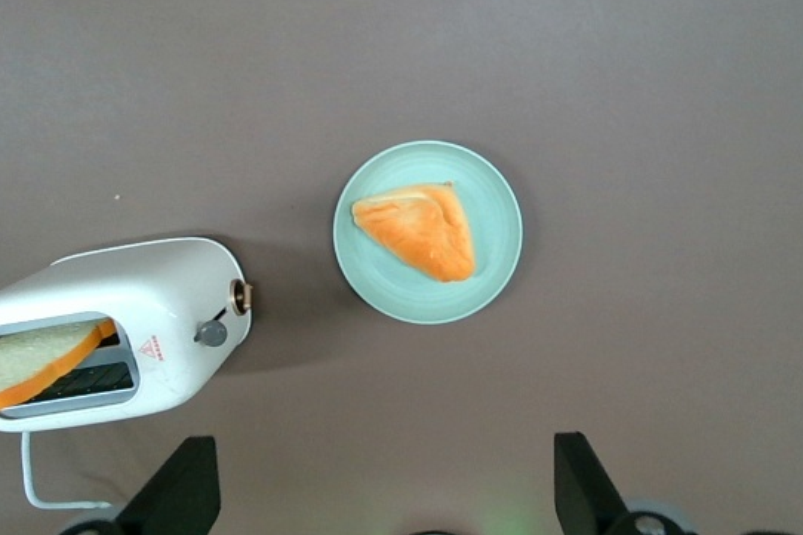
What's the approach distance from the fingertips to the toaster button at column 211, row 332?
33.9 centimeters more.
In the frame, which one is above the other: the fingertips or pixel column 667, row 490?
In the frame, the fingertips are above pixel column 667, row 490.
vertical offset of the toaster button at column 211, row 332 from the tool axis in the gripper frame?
Go 7.8 centimeters down.
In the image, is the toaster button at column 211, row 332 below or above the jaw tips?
In the image, the toaster button at column 211, row 332 is above the jaw tips.
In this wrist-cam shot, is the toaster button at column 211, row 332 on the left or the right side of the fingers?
Left, no doubt.
